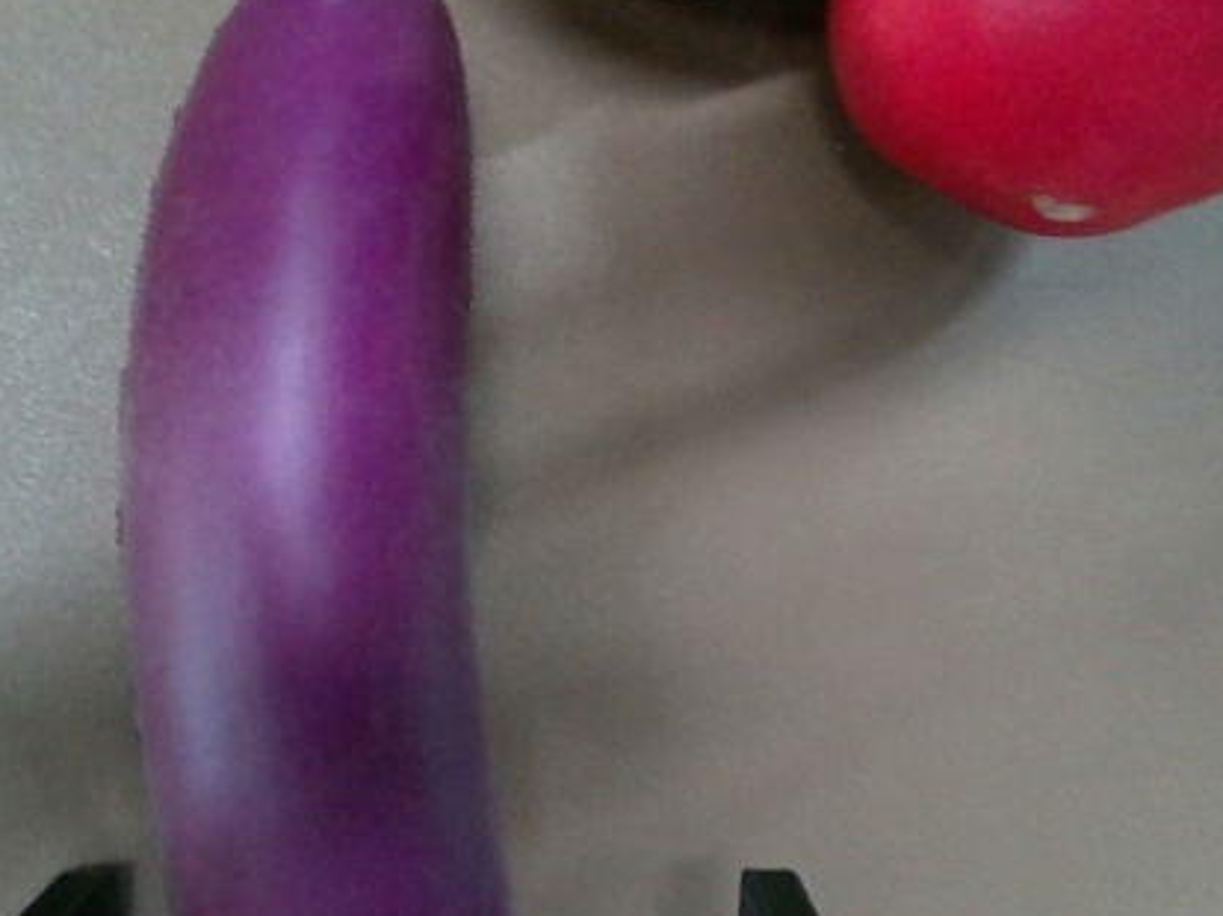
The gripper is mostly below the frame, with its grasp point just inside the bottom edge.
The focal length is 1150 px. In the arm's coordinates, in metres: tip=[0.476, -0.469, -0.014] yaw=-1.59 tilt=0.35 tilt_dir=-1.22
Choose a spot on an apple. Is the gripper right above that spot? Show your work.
Apple: at (1129, 31)
Spot straight below the gripper: (430, 903)
Error right in the image ≈ 0.070 m
Error up in the image ≈ 0.110 m
Image right, in the arm's axes = (cos(yaw), sin(yaw)) = (cos(-1.59), sin(-1.59)) = (-0.019, -1.000)
Image up, in the arm's axes = (-sin(yaw), cos(yaw)) = (1.000, -0.019)
Move = error right * image right + error up * image up = 0.070 * (-0.019, -1.000) + 0.110 * (1.000, -0.019) = (0.109, -0.072) m
Goal = tip + move = (0.476, -0.469) + (0.109, -0.072) = (0.585, -0.541) m
Distance to move = sqrt(0.109^2 + (-0.072)^2) = 0.131 m
Lined up (within 0.02 m)? 0.131 >= 0.02, so no
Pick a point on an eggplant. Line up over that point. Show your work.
Eggplant: at (311, 607)
Spot straight below the gripper: (430, 903)
Error right in the image ≈ -0.023 m
Error up in the image ≈ 0.047 m
Image right, in the arm's axes = (cos(yaw), sin(yaw)) = (cos(-1.59), sin(-1.59)) = (-0.019, -1.000)
Image up, in the arm's axes = (-sin(yaw), cos(yaw)) = (1.000, -0.019)
Move = error right * image right + error up * image up = -0.023 * (-0.019, -1.000) + 0.047 * (1.000, -0.019) = (0.047, 0.022) m
Goal = tip + move = (0.476, -0.469) + (0.047, 0.022) = (0.523, -0.447) m
Distance to move = sqrt(0.047^2 + 0.022^2) = 0.052 m
Lined up already (within 0.02 m)? 0.052 >= 0.02, so no
